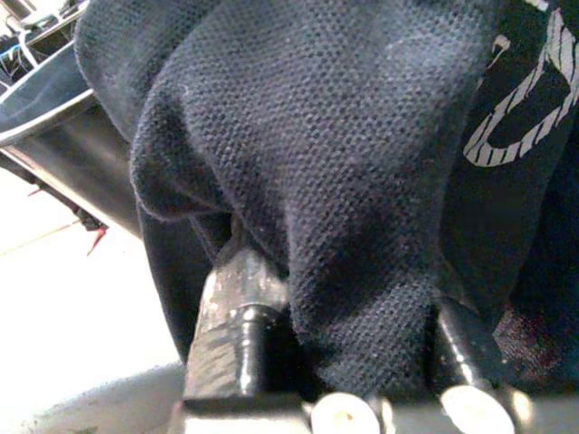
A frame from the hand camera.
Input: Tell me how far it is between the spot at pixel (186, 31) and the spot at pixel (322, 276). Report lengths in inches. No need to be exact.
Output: I'd say 2 in.
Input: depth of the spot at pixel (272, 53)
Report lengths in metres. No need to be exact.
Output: Approximately 0.06 m.
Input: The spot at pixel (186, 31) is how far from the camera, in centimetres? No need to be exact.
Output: About 6 cm from the camera.
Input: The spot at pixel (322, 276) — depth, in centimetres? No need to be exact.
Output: I'd say 5 cm.
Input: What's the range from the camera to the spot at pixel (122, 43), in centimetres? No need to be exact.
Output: 7 cm or so.
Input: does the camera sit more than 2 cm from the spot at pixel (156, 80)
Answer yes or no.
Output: Yes.
